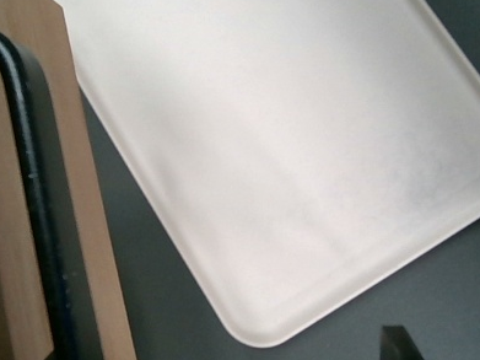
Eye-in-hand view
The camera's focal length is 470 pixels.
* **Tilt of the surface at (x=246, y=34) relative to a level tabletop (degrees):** 0
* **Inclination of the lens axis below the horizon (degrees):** 80
